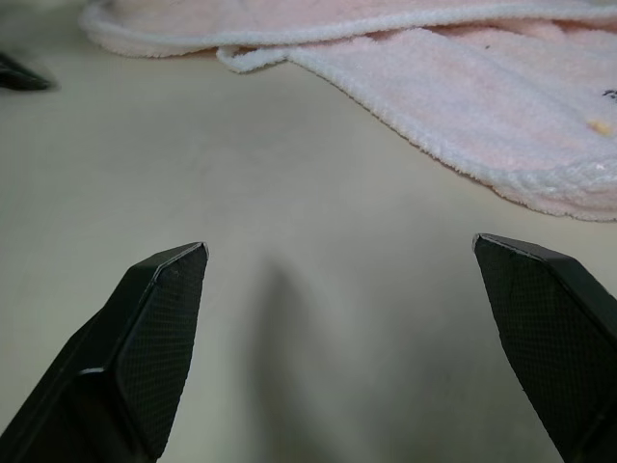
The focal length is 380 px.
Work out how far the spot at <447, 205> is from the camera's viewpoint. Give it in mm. 158
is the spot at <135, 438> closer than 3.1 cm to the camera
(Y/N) N
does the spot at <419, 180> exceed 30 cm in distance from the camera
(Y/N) N
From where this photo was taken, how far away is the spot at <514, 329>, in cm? 8.2
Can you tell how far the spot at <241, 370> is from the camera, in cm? 11.7
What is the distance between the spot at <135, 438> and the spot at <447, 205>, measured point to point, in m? 0.138
